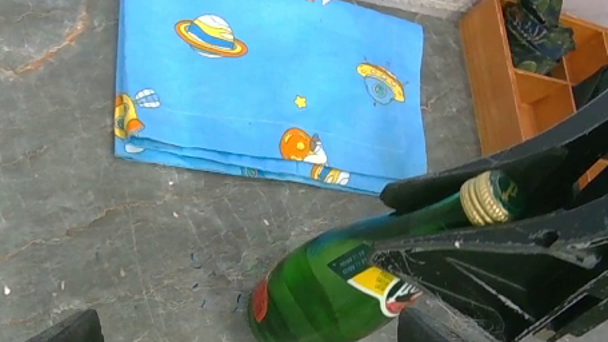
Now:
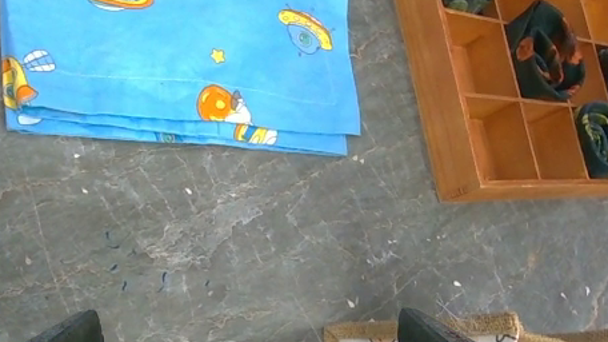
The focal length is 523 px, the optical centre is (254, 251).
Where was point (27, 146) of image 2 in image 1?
[130, 171]
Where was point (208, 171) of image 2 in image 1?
[285, 205]
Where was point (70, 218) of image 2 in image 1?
[161, 238]
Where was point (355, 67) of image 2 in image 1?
[425, 118]
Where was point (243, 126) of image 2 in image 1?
[319, 166]
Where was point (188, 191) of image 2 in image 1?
[266, 222]
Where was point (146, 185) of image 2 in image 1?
[228, 213]
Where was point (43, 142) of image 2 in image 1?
[143, 169]
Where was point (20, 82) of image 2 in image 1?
[131, 115]
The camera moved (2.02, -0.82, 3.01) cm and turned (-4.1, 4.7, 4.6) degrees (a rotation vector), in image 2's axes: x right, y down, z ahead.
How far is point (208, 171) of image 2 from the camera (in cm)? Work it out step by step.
Match in image 1: (285, 205)
Lens distortion: small
Without the rotation = (285, 205) rotated by (4.1, -4.7, -4.6) degrees = (237, 166)
Shift in x = 237 - 208 = 29 px
Pixels from centre = 237 - 254 = -17 px
Depth = (focal length * move right - pixels from centre * move ahead) / shift = (523 * 2.02 - (-17) * 3.01) / 29 = (1056.46 - (-51.17)) / 29 = 1107.63 / 29 = 38.2 cm
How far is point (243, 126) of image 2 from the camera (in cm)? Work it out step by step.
Match in image 1: (319, 166)
Lens distortion: small
Without the rotation = (319, 166) rotated by (4.1, -4.7, -4.6) degrees = (268, 124)
Shift in x = 268 - 243 = 25 px
Pixels from centre = 268 - 254 = 14 px
Depth = (focal length * move right - pixels from centre * move ahead) / shift = (523 * 2.02 - 14 * 3.01) / 25 = (1056.46 - 42.14) / 25 = 1014.32 / 25 = 40.6 cm
